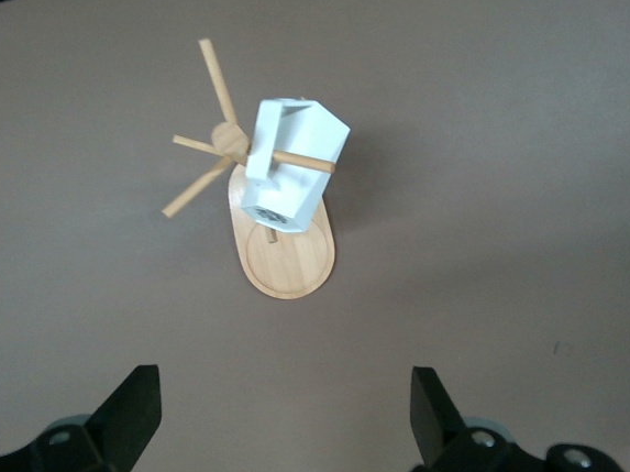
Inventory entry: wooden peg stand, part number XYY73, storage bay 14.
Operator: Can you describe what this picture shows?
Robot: A pale blue mug hangs on a wooden peg stand with an oblong base, set on a plain grey-brown surface, with two dark gripper fingers at the bottom edge.
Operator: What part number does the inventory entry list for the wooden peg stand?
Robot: XYY73
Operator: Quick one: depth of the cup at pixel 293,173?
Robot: 0.366m.
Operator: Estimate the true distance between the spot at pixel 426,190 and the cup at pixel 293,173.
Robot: 0.313m.
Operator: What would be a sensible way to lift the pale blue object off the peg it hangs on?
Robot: Grip it gently and slide it off
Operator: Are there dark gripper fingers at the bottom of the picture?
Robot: Yes, two of them
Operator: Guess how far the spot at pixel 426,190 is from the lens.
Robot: 0.622m.
